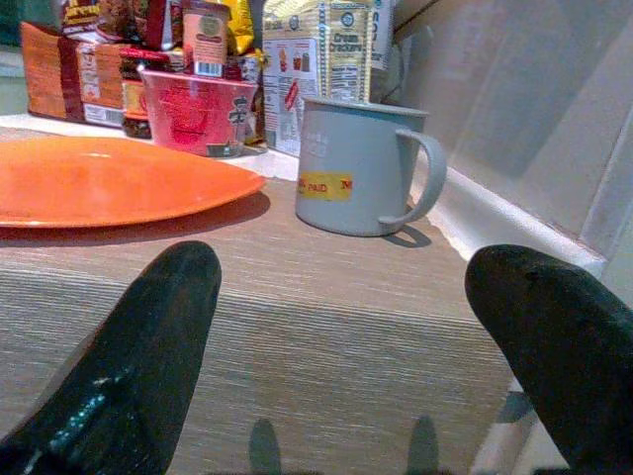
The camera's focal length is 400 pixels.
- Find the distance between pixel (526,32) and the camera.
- Pixel (526,32) sits about 25.1 cm away.
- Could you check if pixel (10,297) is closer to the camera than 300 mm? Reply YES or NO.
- YES
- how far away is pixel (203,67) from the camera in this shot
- Approximately 46.1 cm.
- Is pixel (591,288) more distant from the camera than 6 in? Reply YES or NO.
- NO
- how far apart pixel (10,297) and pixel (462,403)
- Around 21.2 cm, point to point.
